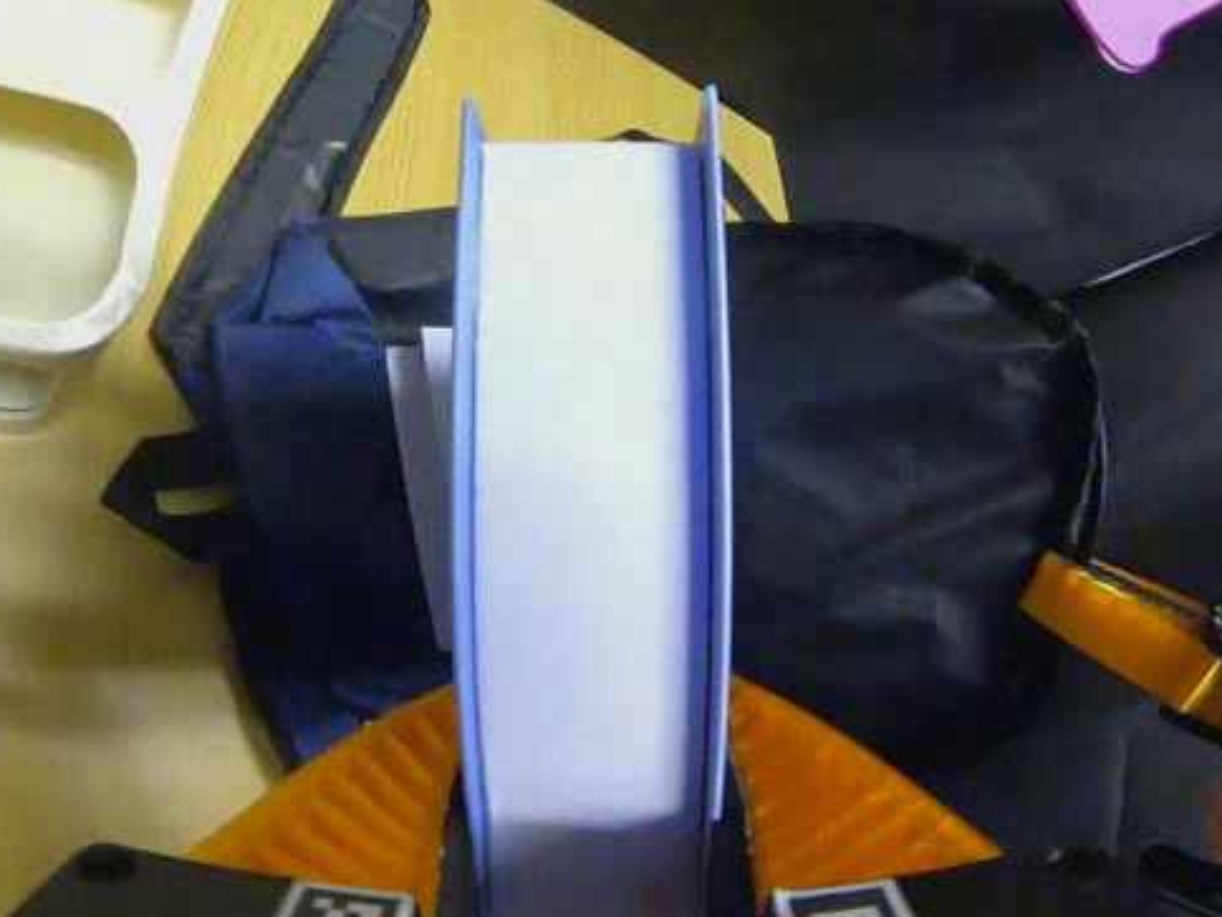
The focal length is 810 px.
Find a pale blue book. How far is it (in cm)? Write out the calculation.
Position in the image: (589, 544)
Edges: (448, 579), (733, 572)
Size in pixels = sqrt((733 - 448)**2 + (579 - 572)**2) = 285 px
True size ~ 3.8 cm
Distance = focal length * true size / size in pixels = 810 * 3.8 / 285 = 10.8 cm
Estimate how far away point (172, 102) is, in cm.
20.6
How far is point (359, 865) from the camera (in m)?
0.076
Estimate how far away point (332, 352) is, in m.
0.357
